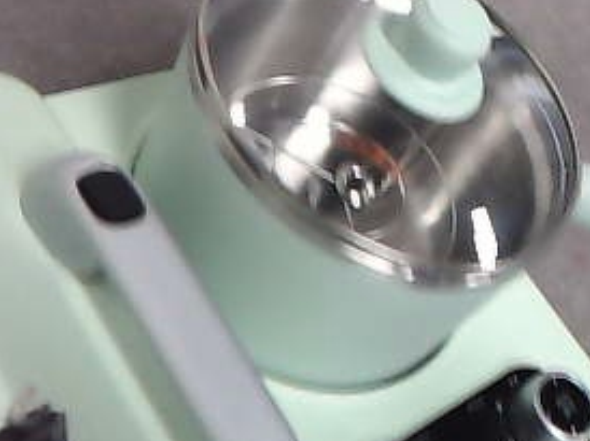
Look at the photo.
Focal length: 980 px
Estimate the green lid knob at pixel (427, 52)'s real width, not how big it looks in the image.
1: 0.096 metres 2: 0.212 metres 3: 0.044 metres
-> 3
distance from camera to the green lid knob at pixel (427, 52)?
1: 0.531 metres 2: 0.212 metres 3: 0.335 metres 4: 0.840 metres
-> 3
